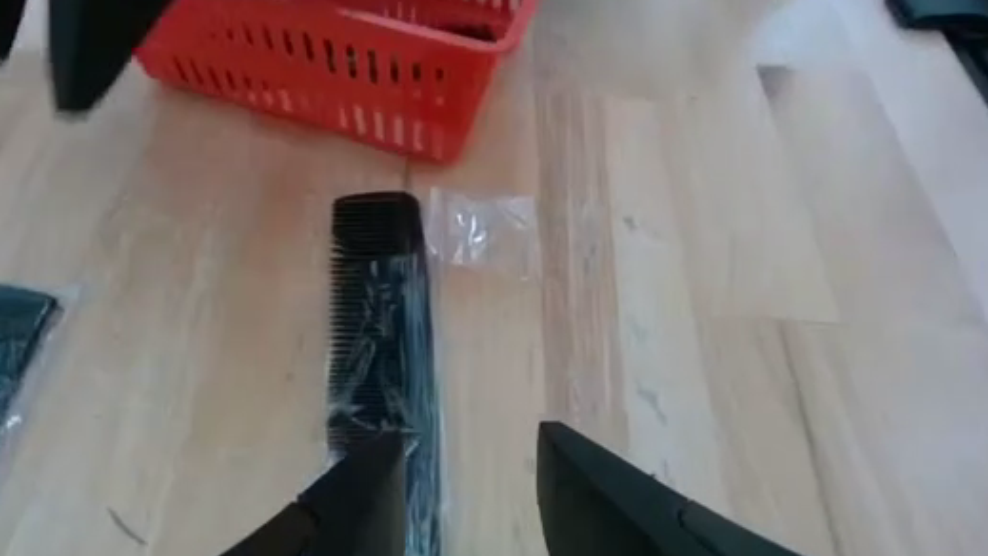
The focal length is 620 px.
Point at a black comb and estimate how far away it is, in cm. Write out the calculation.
Position in the image: (381, 345)
Edge pixels: (328, 399), (434, 394)
Apparent size = sqrt((434 - 328)**2 + (399 - 394)**2) = 106 px
Physical size ~ 2.9 cm
Depth = focal length * physical size / apparent size = 620 * 2.9 / 106 = 17.0 cm
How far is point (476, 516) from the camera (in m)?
0.15
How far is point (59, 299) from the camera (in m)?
0.18
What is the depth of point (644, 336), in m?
0.18
